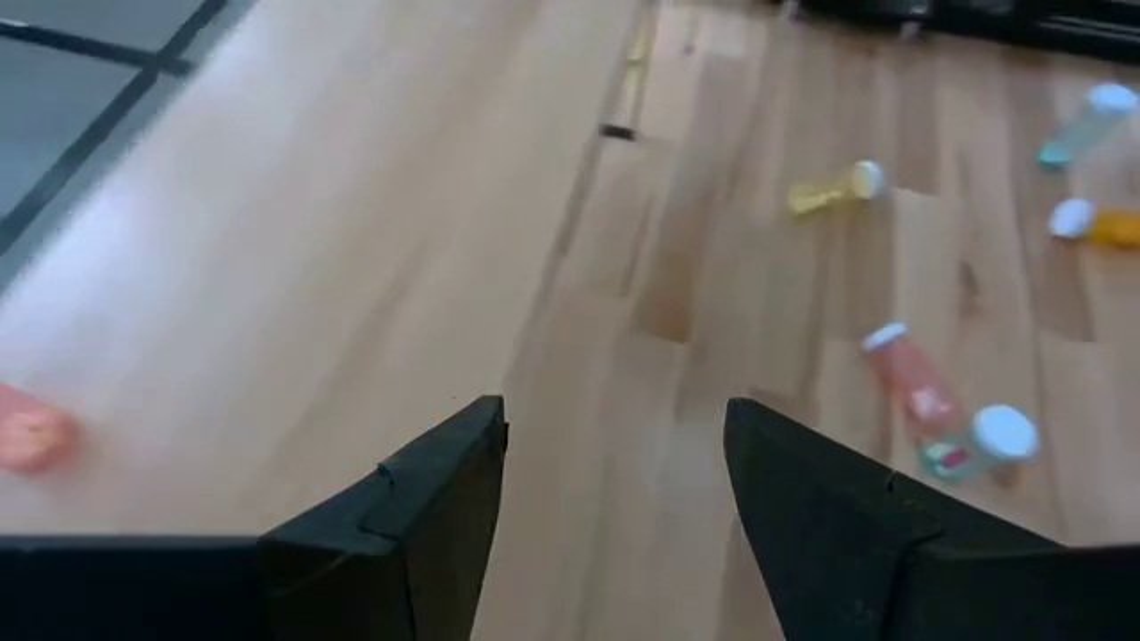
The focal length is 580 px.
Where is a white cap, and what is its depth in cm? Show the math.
Position in the image: (1003, 428)
Edges: (973, 433), (1035, 433)
Size in the image = 1035 - 973 = 62 px
Real size ~ 2.9 cm
Depth = focal length * real size / size in the image = 580 * 2.9 / 62 = 27.1 cm
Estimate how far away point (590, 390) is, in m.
0.354
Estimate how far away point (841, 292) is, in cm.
38.9
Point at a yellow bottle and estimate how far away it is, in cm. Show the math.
Position in the image: (857, 186)
Edges: (787, 198), (883, 175)
Size in the image = sqrt((883 - 787)**2 + (198 - 175)**2) = 99 px
Real size ~ 7.7 cm
Depth = focal length * real size / size in the image = 580 * 7.7 / 99 = 45.1 cm
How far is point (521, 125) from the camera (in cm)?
25.3
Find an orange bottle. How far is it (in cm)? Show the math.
Position in the image: (912, 380)
Edges: (880, 328), (945, 430)
Size in the image = sqrt((945 - 880)**2 + (430 - 328)**2) = 121 px
Real size ~ 7.2 cm
Depth = focal length * real size / size in the image = 580 * 7.2 / 121 = 34.5 cm
